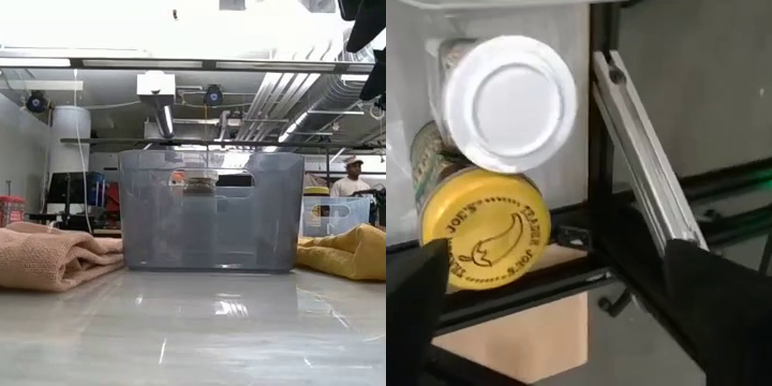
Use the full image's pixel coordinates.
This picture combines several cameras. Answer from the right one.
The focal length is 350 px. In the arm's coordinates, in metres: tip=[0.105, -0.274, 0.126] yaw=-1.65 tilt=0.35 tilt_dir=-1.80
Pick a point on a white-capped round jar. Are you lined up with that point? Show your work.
White-capped round jar: at (511, 102)
Going straight down, the gripper lands at: (526, 214)
Error right in the image ≈ -0.004 m
Error up in the image ≈ 0.043 m
Image right, in the arm's axes = (cos(yaw), sin(yaw)) = (cos(-1.65), sin(-1.65)) = (-0.079, -0.997)
Image up, in the arm's axes = (-sin(yaw), cos(yaw)) = (0.997, -0.079)
Move = error right × image right + error up × image up = -0.004 × (-0.079, -0.997) + 0.043 × (0.997, -0.079) = (0.043, 0.001) m
Target = tip + move = (0.105, -0.274) + (0.043, 0.001) = (0.148, -0.273) m
Length of the move = √(0.043² + 0.001²) = 0.043 m
Lined up (within 0.02 m)? 0.043 ≥ 0.02, so no
